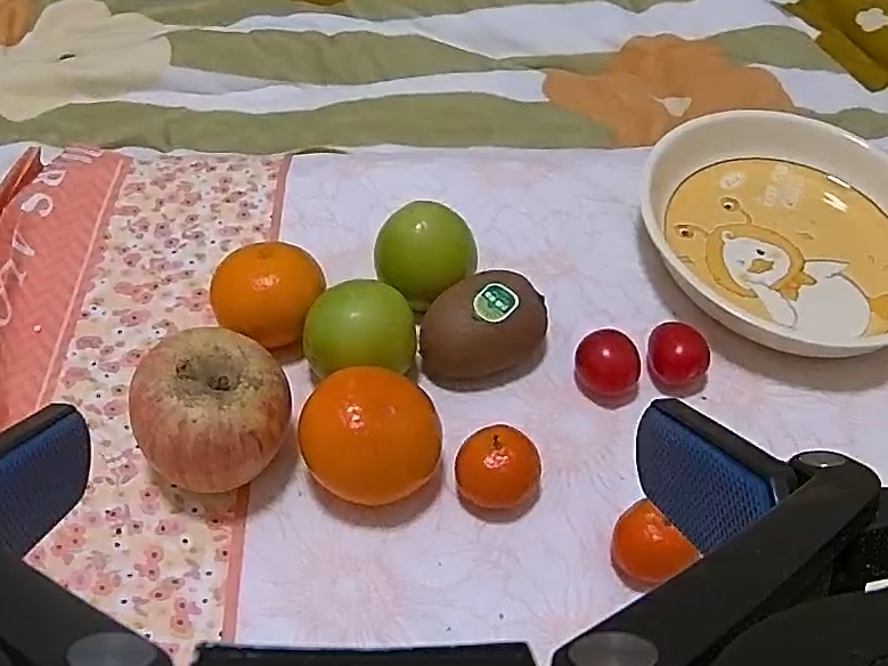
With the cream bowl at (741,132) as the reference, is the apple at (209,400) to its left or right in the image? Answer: Left
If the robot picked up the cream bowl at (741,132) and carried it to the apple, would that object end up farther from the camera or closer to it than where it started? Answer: Closer
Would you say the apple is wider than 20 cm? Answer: No
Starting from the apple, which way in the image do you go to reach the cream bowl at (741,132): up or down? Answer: Up
